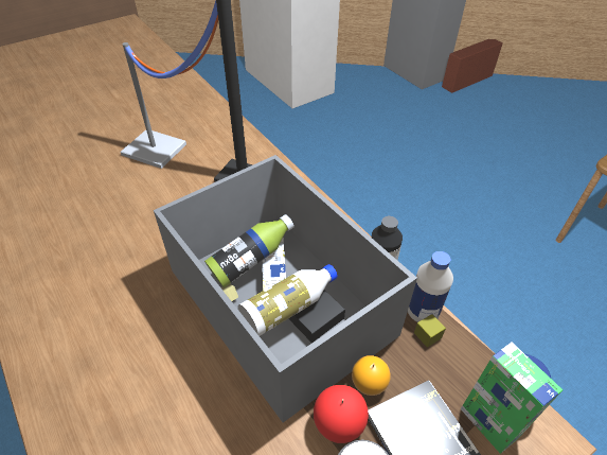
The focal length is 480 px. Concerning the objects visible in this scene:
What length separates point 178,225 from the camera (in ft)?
2.884

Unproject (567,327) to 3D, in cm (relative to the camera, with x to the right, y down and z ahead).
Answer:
(107.6, 40.7, 194.3)

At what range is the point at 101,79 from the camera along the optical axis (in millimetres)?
1466

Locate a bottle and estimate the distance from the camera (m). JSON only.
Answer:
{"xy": [248, 250], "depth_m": 0.874}

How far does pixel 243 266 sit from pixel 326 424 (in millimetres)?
319

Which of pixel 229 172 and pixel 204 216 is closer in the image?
pixel 204 216

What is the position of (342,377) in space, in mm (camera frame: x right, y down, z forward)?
(65, 250, 796)

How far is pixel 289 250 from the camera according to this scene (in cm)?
99.1

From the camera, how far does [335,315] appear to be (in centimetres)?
84.5

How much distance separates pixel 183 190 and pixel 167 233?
0.321 meters

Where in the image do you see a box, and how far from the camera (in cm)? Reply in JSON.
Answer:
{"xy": [319, 317], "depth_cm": 84.2}

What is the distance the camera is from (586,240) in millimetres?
2275

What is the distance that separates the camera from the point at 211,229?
3.089 feet

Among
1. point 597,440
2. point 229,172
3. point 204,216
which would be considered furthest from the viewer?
point 597,440

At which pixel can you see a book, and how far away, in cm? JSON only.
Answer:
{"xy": [429, 442], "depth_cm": 71.1}

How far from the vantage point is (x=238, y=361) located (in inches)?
32.01

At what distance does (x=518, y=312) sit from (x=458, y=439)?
4.726 ft

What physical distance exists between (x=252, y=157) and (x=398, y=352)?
619 millimetres

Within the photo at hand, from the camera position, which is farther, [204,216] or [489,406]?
[204,216]

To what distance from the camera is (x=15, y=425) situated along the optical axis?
5.424 feet
